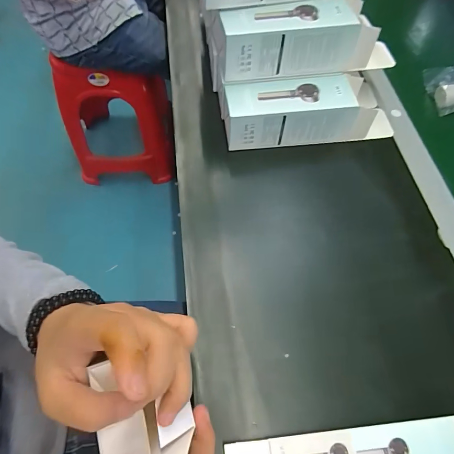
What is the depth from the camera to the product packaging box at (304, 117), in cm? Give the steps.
Edges: (221, 118), (377, 105)
Physical span across the line of sight ≈ 21.4 cm
Span in pixels = √((377 - 221)² + (118 - 105)²) = 157 px
Focal length ≈ 320 px
Depth = focal length × physical span / span in pixels = 320 × 21.4 / 157 = 43.6 cm
